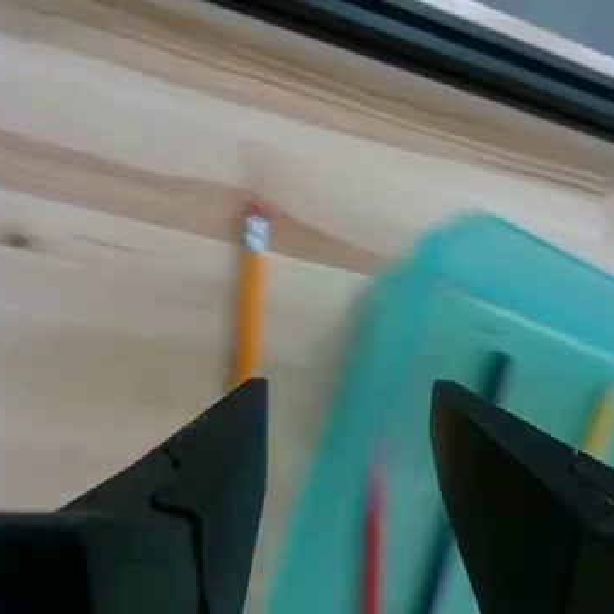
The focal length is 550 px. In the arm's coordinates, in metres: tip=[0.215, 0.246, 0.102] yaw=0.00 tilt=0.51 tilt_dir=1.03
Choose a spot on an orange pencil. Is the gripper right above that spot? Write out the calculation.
Orange pencil: at (249, 304)
Spot straight below the gripper: (253, 383)
Gap right in the picture ≈ -0.002 m
Gap up in the picture ≈ 0.032 m
Picture right, in the arm's axes = (cos(yaw), sin(yaw)) = (cos(0.00), sin(0.00)) = (1.000, 0.000)
Picture up, in the arm's axes = (-sin(yaw), cos(yaw)) = (0.000, 1.000)
Move = gap right · picture right + gap up · picture up = -0.002 · (1.000, 0.000) + 0.032 · (0.000, 1.000) = (-0.002, 0.032) m
Goal = tip + move = (0.215, 0.246) + (-0.002, 0.032) = (0.213, 0.278) m
Distance to move = √((-0.002)² + 0.032²) = 0.032 m
Lined up (within 0.02 m)? 0.032 ≥ 0.02, so no
